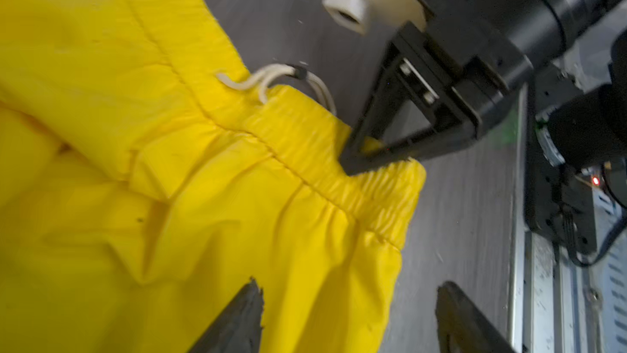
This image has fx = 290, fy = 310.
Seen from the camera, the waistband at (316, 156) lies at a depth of 0.188 m.
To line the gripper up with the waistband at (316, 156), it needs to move 0.017 m to the left.
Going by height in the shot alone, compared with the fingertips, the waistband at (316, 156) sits higher.
